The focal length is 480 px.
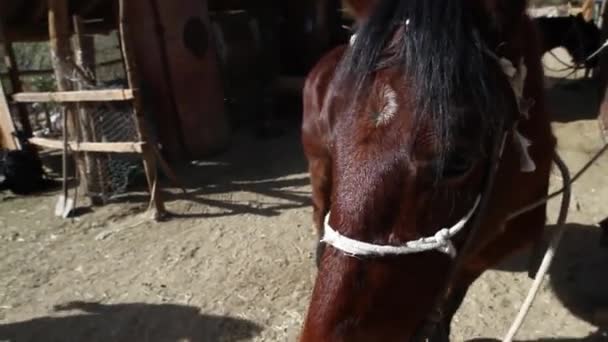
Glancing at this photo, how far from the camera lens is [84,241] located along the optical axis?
4.77 meters

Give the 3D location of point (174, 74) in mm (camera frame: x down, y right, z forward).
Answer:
(-1307, -1754, 6480)

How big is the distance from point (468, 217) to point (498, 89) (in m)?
0.41

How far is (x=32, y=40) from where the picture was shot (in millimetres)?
7473

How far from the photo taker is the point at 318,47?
8477 mm

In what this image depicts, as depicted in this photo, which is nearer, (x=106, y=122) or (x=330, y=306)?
(x=330, y=306)

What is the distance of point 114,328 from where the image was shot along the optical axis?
3.38 meters

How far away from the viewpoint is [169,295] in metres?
3.72

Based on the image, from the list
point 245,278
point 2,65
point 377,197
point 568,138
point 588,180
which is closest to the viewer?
point 377,197

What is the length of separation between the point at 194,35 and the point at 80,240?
3.24 m

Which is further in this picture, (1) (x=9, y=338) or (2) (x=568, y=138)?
(2) (x=568, y=138)

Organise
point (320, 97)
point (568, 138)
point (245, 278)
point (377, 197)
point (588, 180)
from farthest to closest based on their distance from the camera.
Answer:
point (568, 138) → point (588, 180) → point (245, 278) → point (320, 97) → point (377, 197)

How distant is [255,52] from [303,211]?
198 inches

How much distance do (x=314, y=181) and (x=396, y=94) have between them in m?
2.24

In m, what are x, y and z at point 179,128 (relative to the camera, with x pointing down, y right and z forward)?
(-0.59, -1.74, 6.67)

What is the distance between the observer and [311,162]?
3.59 meters

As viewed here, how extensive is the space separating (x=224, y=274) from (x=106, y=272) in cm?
108

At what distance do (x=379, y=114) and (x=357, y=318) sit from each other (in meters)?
0.57

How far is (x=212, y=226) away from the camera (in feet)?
15.9

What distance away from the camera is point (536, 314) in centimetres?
317

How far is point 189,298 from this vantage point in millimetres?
3646

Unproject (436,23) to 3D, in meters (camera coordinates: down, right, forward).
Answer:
(-0.43, 0.39, 1.40)

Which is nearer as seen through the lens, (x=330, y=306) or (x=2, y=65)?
(x=330, y=306)
